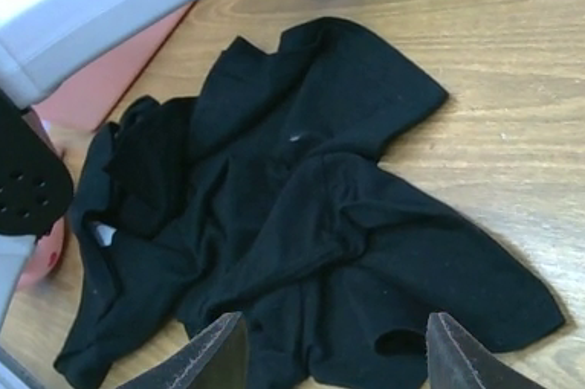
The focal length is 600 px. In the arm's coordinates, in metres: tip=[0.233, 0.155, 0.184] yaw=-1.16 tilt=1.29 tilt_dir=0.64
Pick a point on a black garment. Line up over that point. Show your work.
Black garment: pixel (310, 200)
Going straight down, the gripper lands at: (578, 386)
Gap right in the image ≈ -0.137 m
Gap up in the image ≈ 0.121 m
Image right, in the arm's axes = (cos(yaw), sin(yaw)) = (cos(-1.16), sin(-1.16)) = (0.399, -0.917)
Image up, in the arm's axes = (-sin(yaw), cos(yaw)) = (0.917, 0.399)
Move = gap right × image right + gap up × image up = -0.137 × (0.399, -0.917) + 0.121 × (0.917, 0.399) = (0.056, 0.174) m
New position = tip + move = (0.233, 0.155) + (0.056, 0.174) = (0.289, 0.329) m
Length of the move = √(0.056² + 0.174²) = 0.183 m
Already lined up (within 0.02 m)? 0.183 ≥ 0.02, so no
